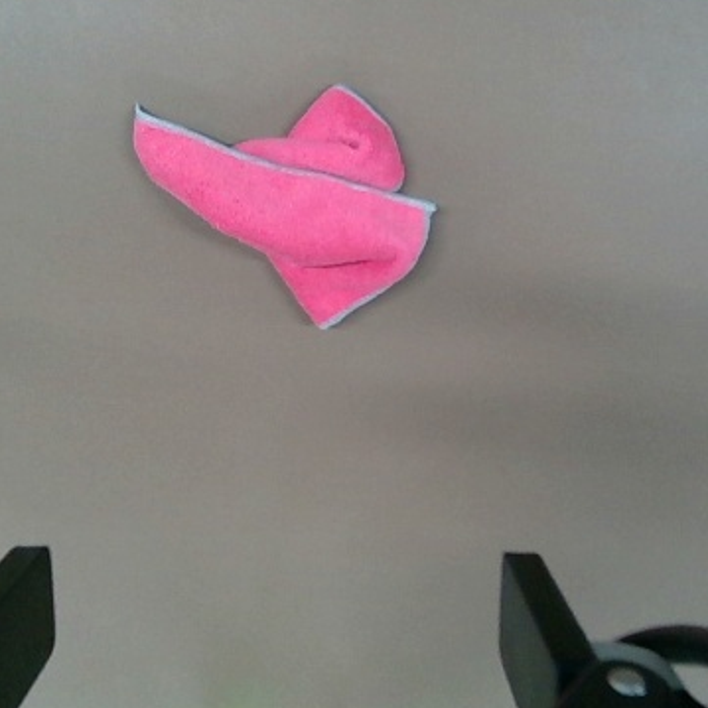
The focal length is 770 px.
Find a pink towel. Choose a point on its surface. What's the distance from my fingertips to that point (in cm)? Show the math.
Where the fingertips would meet: at (284, 566), depth ≈ 16.4 cm
Pink towel: at (310, 198), depth ≈ 51.8 cm
Ahead = object depth − fingertip depth = 51.8 − 16.4 = 35.4 cm
Right of the fingertips ≈ -0.5 cm
Down from the fingertips ≈ -12.1 cm
Distance = √(ahead² + right² + down²) = √(35.4² + (-0.5)² + (-12.1)²) = 37.4 cm
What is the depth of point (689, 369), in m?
0.568
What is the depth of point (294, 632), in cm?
62.3
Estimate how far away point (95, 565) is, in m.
0.608
